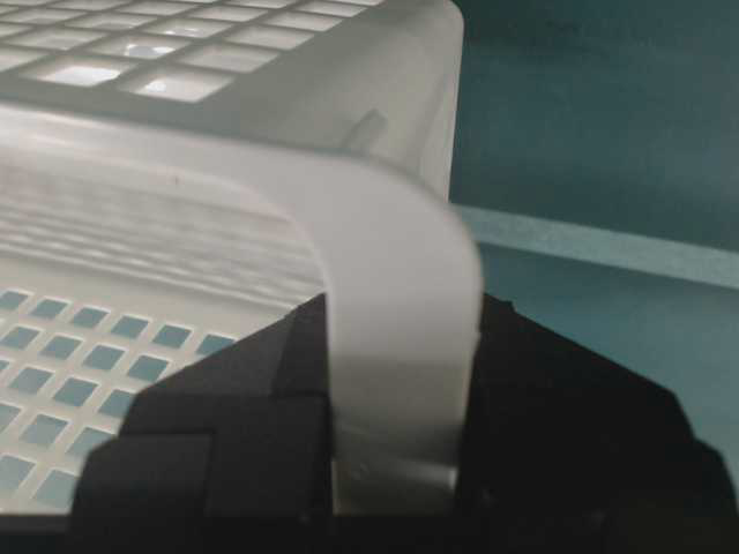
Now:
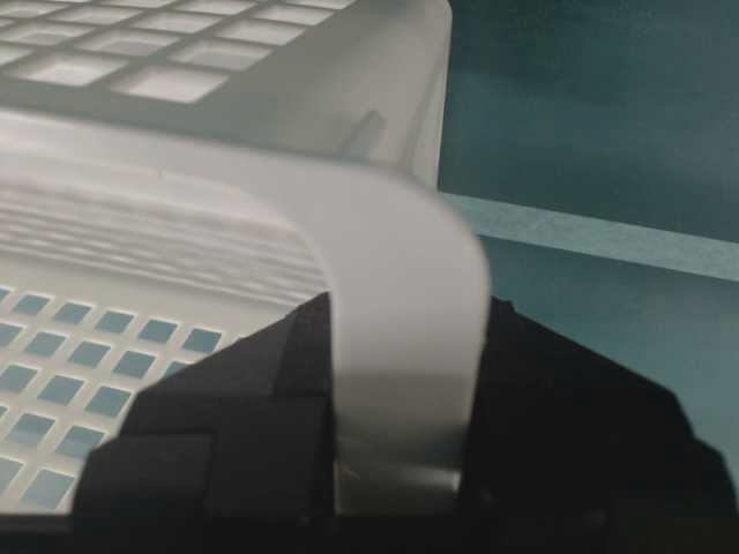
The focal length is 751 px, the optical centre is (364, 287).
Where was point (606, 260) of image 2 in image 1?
[613, 268]
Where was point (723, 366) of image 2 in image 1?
[725, 369]
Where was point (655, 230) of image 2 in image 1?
[658, 240]
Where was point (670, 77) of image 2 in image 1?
[671, 99]
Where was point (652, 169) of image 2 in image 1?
[655, 183]
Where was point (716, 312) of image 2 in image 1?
[717, 317]
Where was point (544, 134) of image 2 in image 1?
[553, 151]
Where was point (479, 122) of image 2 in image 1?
[492, 140]
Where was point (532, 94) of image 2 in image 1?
[542, 113]
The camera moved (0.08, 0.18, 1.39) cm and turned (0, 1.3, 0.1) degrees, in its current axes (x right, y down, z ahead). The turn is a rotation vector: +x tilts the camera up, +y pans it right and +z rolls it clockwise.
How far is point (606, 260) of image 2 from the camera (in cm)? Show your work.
In image 1: (613, 268)
Lens distortion: small
Corrected for the turn = (613, 268) rotated by (0, -1.3, -0.1) degrees = (594, 268)
Shift in x = 594 - 606 = -12 px
Pixels from centre = 594 - 364 = 230 px
Depth = (focal length · move right - pixels from centre · move ahead) / shift = (751 · 0.08 - 230 · 1.39) / (-12) = (60.08 - 319.7) / (-12) = -259.62 / (-12) = 21.6 cm
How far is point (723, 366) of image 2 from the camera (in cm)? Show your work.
In image 1: (725, 369)
Lens distortion: small
Corrected for the turn = (725, 369) rotated by (0, -1.3, -0.1) degrees = (704, 368)
Shift in x = 704 - 723 = -19 px
Pixels from centre = 704 - 364 = 340 px
Depth = (focal length · move right - pixels from centre · move ahead) / shift = (751 · 0.08 - 340 · 1.39) / (-19) = (60.08 - 472.6) / (-19) = -412.52 / (-19) = 21.7 cm
